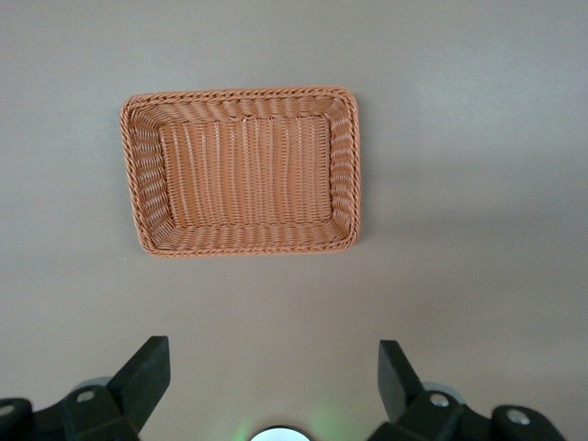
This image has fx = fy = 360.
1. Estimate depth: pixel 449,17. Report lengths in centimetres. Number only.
54.1
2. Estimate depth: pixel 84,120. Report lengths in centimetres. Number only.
56.9
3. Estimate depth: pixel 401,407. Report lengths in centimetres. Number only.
11.7
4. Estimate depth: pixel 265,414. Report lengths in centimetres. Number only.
69.9
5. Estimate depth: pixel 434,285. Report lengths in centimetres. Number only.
64.0
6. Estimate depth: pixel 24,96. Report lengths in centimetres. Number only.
55.9
